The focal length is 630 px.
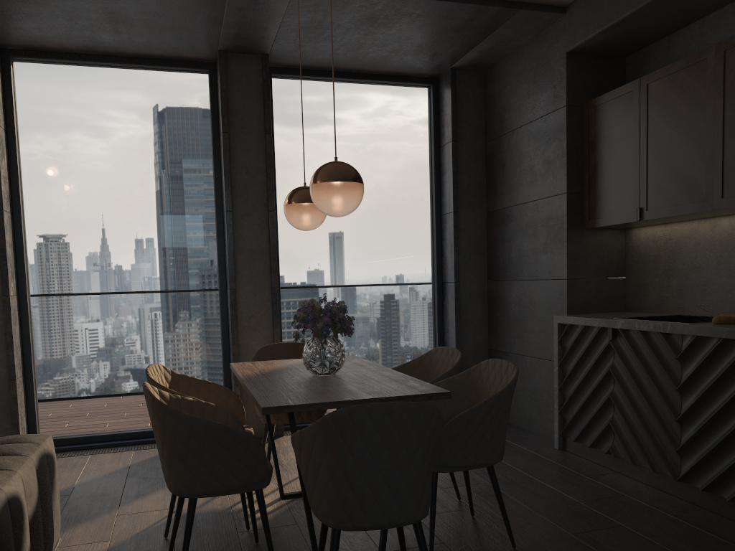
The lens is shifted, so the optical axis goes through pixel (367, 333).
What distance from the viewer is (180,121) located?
503cm

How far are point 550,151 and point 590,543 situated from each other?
2.84m

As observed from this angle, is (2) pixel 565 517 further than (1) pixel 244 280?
No

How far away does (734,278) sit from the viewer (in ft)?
12.2

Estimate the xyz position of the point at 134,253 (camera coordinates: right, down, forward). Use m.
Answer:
(-1.84, -0.63, 5.00)

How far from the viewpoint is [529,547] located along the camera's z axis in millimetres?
2886

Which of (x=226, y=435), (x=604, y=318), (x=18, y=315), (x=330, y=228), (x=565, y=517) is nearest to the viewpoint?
(x=226, y=435)

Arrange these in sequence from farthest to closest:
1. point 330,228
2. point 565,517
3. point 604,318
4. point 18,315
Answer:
point 330,228
point 18,315
point 604,318
point 565,517

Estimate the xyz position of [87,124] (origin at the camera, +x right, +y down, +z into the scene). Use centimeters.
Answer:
(-214, -160, 484)

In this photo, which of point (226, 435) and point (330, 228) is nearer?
point (226, 435)

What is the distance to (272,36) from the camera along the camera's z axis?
456 centimetres

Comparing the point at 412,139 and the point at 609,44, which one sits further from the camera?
the point at 412,139

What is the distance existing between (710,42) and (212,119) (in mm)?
3529

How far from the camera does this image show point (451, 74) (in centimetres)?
534

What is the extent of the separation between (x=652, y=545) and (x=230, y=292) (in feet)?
11.1

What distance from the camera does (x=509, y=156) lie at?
5141mm

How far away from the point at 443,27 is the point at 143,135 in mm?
2421

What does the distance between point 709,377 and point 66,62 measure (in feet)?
15.9

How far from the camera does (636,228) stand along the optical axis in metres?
4.47

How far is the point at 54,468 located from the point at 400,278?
3.49m

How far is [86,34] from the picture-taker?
4.43m

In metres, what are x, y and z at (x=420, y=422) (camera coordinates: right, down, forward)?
(0.17, 0.29, 2.08)

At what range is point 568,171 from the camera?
4414 mm
